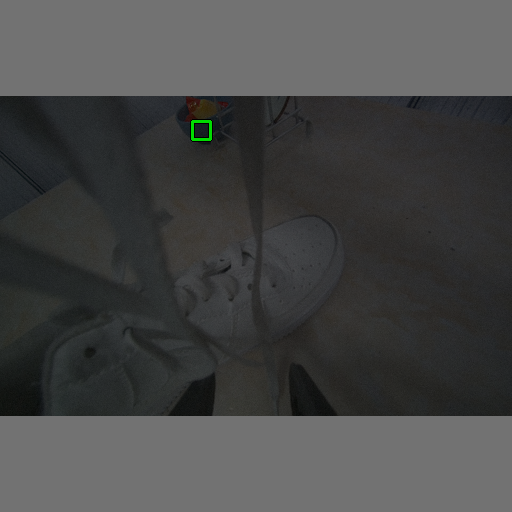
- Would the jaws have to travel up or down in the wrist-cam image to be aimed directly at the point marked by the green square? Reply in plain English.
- Up.
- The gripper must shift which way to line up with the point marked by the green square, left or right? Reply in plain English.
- Left.
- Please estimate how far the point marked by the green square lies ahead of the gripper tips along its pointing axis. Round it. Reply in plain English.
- Still 32 centimetres.
